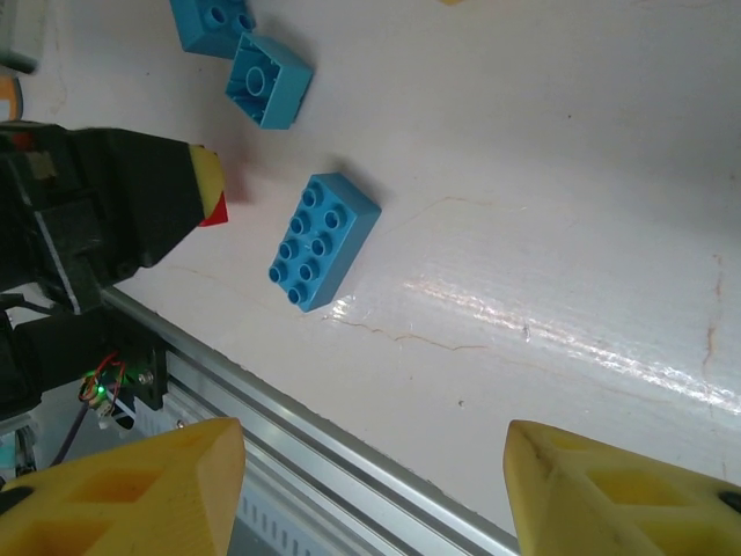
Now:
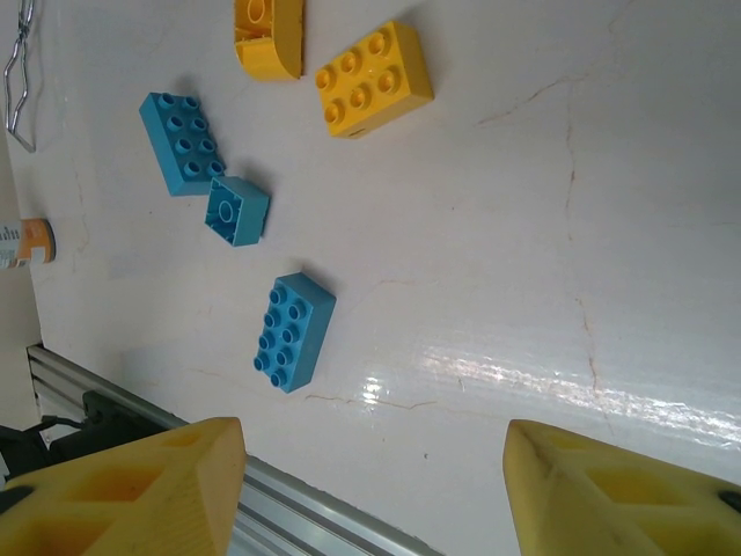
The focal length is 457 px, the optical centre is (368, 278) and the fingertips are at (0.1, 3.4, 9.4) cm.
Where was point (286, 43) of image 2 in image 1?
out of view
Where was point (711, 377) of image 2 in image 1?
out of view
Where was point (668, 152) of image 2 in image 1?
out of view
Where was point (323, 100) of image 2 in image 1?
out of view
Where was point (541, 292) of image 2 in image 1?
[666, 240]
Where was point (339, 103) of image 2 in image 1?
out of view
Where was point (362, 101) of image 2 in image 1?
out of view
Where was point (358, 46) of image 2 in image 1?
out of view
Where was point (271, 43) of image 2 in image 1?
out of view
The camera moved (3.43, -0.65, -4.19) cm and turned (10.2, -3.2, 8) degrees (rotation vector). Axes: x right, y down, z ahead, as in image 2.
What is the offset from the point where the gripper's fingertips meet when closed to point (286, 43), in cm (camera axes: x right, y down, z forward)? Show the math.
Same point in image 1: out of view, so can't triangulate
Depth ≈ 22.7 cm
Right of the camera = (x − centre x) × depth ÷ focal length = (286 − 368) × 22.7 ÷ 457 = -4.1 cm
Down from the camera = (y − centre y) × depth ÷ focal length = (43 − 278) × 22.7 ÷ 457 = -11.7 cm
From the fingertips = (right, down, depth) − fingertips = (-4.1, -11.7, 22.7) − (0.1, 3.4, 9.4) = (-4.2, -15.1, 13.3) cm
If I closed now, would that point be between the fingertips? no
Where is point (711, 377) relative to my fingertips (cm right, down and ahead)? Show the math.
Same point in image 1: out of view, so can't triangulate
Depth ≈ 15.3 cm
Right of the camera ≈ 11.7 cm
Down from the camera ≈ 3.4 cm
From the fingertips = (right, down, depth) − fingertips = (11.7, 3.4, 15.3) − (0.1, 3.4, 9.4) = (11.6, 0.0, 5.9) cm
If I closed now, would that point be between the fingertips? no
